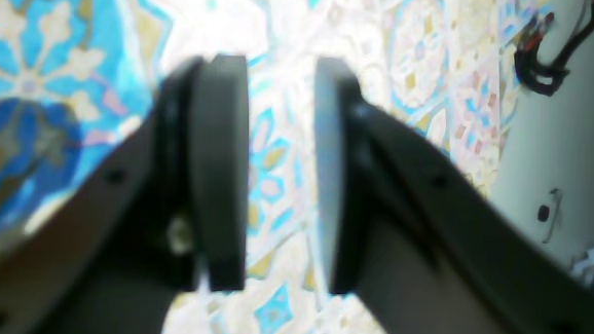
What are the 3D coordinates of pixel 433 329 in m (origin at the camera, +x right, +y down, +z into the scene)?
(0.018, 0.022, 0.078)

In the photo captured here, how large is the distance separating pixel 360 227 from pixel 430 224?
0.022 m

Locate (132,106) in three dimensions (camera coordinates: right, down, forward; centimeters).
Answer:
(-6.9, -2.6, 23.2)

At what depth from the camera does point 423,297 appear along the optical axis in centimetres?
7.9

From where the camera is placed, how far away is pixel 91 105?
21.8 centimetres

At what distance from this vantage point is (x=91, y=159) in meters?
0.223

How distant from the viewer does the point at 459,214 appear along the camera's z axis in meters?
0.077

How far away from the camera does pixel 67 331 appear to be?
0.063 meters

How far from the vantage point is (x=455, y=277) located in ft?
0.227

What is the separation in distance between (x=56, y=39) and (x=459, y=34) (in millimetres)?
337

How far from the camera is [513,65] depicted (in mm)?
551

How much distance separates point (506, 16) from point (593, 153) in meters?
0.434

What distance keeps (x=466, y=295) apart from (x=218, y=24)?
0.214 meters

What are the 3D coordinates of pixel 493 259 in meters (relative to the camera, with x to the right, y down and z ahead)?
(0.023, 0.011, 0.070)

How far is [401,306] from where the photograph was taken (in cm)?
8.8

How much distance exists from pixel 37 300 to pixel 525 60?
0.583 metres

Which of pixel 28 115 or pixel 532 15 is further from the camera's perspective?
pixel 532 15

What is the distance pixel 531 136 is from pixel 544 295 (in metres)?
0.611

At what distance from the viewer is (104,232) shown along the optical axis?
7.3 cm
